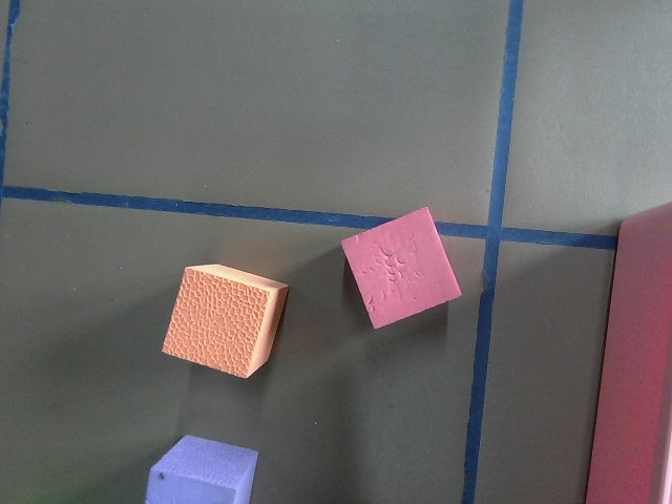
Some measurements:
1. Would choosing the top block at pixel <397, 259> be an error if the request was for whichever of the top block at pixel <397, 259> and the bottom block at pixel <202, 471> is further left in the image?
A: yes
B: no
A
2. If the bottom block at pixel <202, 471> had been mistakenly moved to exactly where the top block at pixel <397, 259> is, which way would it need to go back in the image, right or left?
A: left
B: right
A
